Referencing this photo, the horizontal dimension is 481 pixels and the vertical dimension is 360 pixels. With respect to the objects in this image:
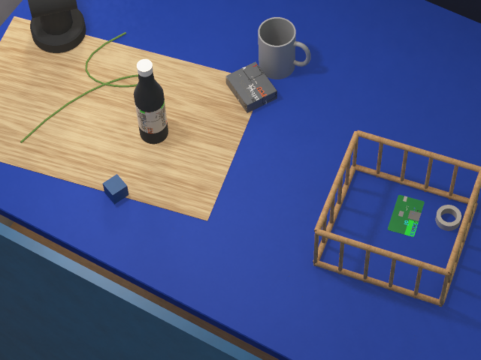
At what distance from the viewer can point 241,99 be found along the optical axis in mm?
2769

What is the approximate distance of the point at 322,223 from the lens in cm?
248.2

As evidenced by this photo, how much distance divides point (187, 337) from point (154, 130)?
579 mm

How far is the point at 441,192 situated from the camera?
2.652 meters

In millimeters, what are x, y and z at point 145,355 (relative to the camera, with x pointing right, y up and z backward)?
(-176, -326, -2456)

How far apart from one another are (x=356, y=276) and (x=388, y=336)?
13.5 centimetres

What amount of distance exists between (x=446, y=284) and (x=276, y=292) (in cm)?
32.7

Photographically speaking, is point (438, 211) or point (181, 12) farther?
point (181, 12)

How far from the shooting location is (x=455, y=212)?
8.600ft

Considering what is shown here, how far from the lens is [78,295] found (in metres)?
2.393

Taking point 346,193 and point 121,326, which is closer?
point 121,326

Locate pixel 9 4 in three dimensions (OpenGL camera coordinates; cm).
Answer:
(-55.4, 42.0, -318.3)

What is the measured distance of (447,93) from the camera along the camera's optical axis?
2.796 m

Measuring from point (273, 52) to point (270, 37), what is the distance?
0.271 feet

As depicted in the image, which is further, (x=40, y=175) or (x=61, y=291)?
(x=40, y=175)

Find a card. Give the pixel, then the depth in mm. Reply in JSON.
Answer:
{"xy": [406, 215], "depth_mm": 2640}

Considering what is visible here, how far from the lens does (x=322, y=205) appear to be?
2659mm

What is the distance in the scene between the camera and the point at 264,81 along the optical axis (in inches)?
109.69
